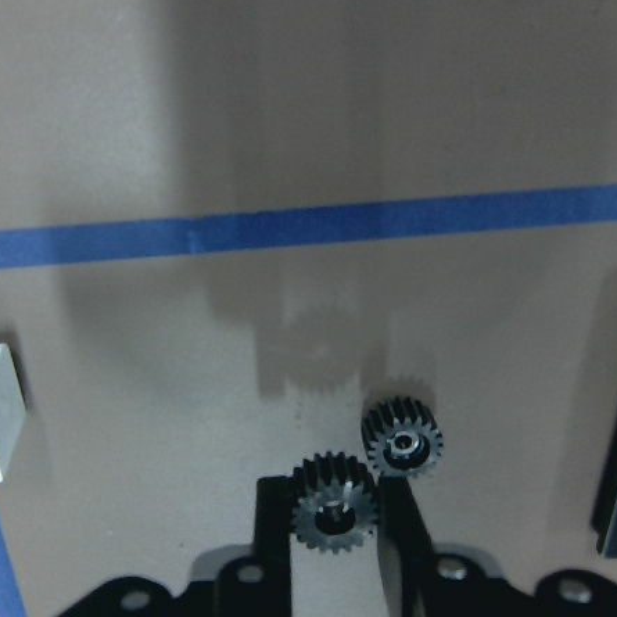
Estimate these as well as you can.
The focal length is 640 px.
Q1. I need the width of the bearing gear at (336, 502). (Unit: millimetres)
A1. 19 millimetres.

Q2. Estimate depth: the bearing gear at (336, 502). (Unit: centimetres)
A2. 15.1 centimetres.

